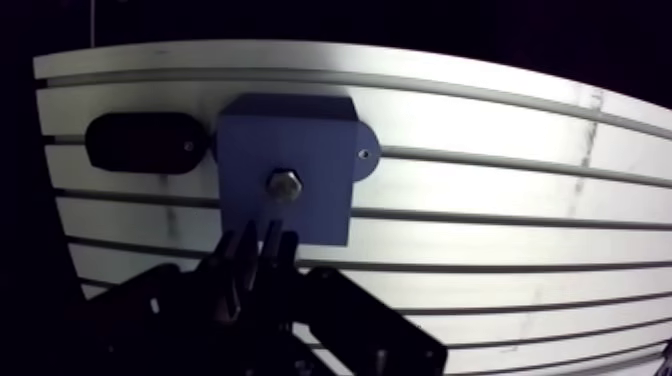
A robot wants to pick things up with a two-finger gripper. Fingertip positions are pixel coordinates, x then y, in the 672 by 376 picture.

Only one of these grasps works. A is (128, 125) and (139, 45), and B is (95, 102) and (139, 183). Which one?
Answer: B

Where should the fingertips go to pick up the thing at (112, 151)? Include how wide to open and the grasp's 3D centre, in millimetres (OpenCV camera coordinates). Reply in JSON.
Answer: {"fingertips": [[140, 177], [141, 101]], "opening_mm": 61, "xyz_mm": [-145, -44, 263]}

